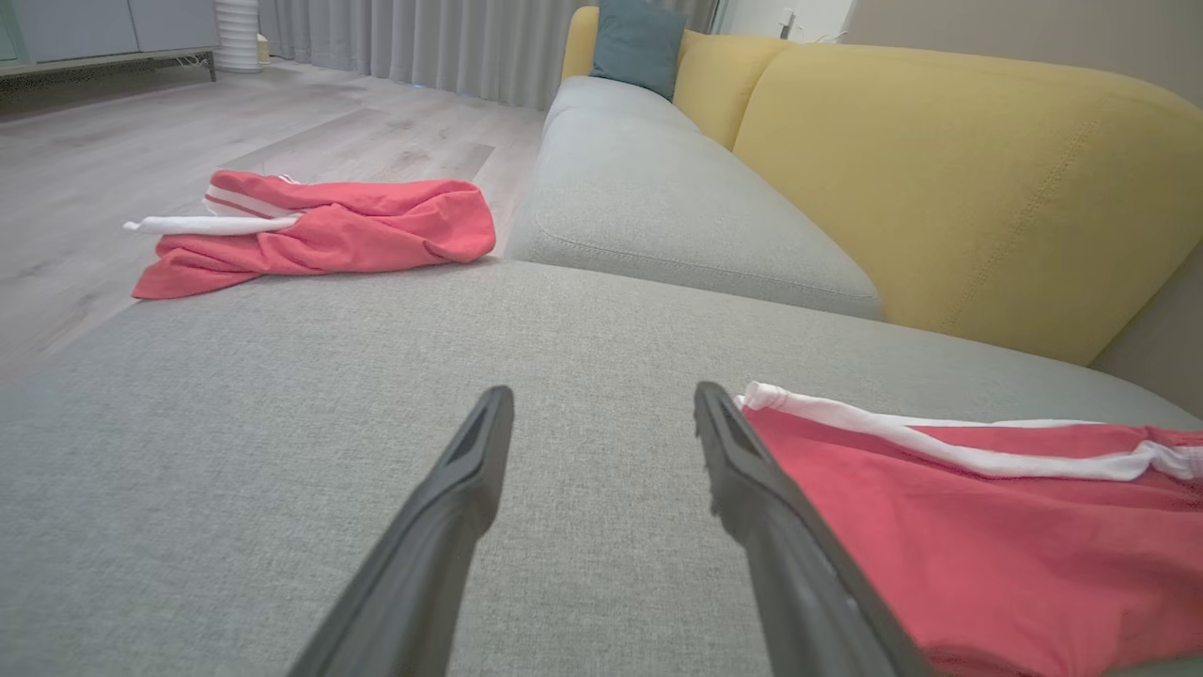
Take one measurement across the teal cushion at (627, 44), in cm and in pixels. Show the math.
Physical size ≈ 42.9 cm
Endpoints: (597, 39), (677, 54)
Size in pixels = √((677 - 597)² + (54 - 39)²) = 81 px
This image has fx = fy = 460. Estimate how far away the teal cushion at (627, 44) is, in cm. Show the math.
Depth = focal length · physical size / size in pixels = 460 · 42.9 / 81 = 243.6 cm
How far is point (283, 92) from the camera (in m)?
2.305
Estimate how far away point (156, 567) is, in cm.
16.0
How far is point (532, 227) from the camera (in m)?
0.626
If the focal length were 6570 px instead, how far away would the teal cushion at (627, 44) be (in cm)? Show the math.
Depth = focal length · physical size / size in pixels = 6570 · 42.9 / 81 = 3479.7 cm
